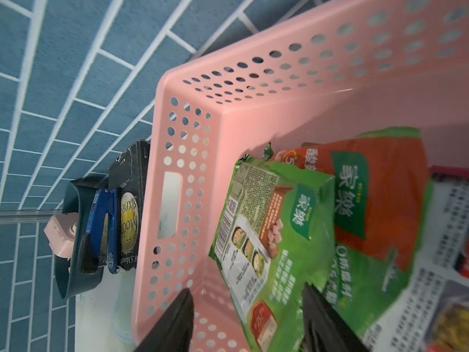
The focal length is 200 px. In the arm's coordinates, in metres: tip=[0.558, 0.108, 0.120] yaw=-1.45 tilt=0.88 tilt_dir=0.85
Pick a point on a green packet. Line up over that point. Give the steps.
Green packet: at (278, 243)
Where the gripper would land: (286, 274)
Error right in the image ~ -0.009 m
Error up in the image ~ 0.017 m
Image right, in the arm's axes = (cos(yaw), sin(yaw)) = (cos(-1.45), sin(-1.45)) = (0.121, -0.993)
Image up, in the arm's axes = (-sin(yaw), cos(yaw)) = (0.993, 0.121)
Move = error right * image right + error up * image up = -0.009 * (0.121, -0.993) + 0.017 * (0.993, 0.121) = (0.016, 0.011) m
Goal = tip + move = (0.558, 0.108) + (0.016, 0.011) = (0.574, 0.119) m
Length of the move = sqrt(0.016**2 + 0.011**2) = 0.019 m
Already lined up (within 0.02 m)? 0.019 < 0.02, so yes
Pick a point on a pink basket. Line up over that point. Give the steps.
Pink basket: at (233, 122)
Where the gripper would land: (286, 274)
Error right in the image ~ -0.098 m
Error up in the image ~ 0.145 m
Image right, in the arm's axes = (cos(yaw), sin(yaw)) = (cos(-1.45), sin(-1.45)) = (0.121, -0.993)
Image up, in the arm's axes = (-sin(yaw), cos(yaw)) = (0.993, 0.121)
Move = error right * image right + error up * image up = -0.098 * (0.121, -0.993) + 0.145 * (0.993, 0.121) = (0.132, 0.115) m
Goal = tip + move = (0.558, 0.108) + (0.132, 0.115) = (0.690, 0.223) m
Length of the move = sqrt(0.132**2 + 0.115**2) = 0.175 m
Already lined up (within 0.02 m)? 0.175 >= 0.02, so no
